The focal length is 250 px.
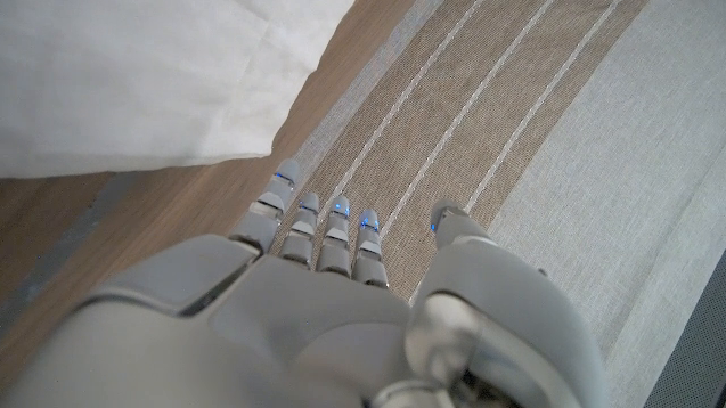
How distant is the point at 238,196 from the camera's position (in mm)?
365

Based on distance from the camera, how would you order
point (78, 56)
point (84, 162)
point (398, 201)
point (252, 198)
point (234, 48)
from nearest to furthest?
point (78, 56) → point (84, 162) → point (234, 48) → point (252, 198) → point (398, 201)

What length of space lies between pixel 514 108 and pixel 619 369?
0.520 metres

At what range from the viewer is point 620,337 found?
0.485 meters

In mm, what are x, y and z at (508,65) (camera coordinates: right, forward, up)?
(297, 517, 259)

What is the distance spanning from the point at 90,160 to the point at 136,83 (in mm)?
51

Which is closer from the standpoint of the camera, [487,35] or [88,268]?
[88,268]

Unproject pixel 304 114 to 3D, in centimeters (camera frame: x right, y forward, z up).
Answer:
(-8.8, 39.1, 12.5)

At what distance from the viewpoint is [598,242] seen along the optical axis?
49.9 centimetres

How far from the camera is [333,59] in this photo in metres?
0.357

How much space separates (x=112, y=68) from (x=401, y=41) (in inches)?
18.86

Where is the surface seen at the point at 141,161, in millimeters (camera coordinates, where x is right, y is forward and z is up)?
(-151, 177, 27)

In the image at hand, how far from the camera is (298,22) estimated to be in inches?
9.29

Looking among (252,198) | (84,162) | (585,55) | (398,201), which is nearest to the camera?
(84,162)

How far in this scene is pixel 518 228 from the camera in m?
0.485

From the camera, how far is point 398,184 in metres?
0.472

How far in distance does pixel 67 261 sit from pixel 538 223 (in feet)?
2.085

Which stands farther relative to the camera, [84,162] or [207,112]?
[207,112]

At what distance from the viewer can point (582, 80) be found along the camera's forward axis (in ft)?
1.733

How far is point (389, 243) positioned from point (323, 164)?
0.586 ft

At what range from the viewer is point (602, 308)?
48.7cm

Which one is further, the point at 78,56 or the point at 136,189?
the point at 136,189

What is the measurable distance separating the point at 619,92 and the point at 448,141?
397 millimetres
